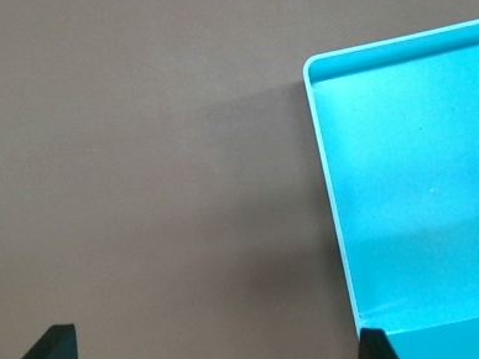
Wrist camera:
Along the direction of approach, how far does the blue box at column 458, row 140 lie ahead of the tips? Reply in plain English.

The gripper's remaining advance to be level with the blue box is 0.359 m.

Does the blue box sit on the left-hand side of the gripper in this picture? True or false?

False

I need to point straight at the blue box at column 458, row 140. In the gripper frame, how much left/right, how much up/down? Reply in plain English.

In the gripper frame, pointing the fingers straight at the blue box at column 458, row 140 calls for a shift of 0.235 m to the right and 0.047 m up.

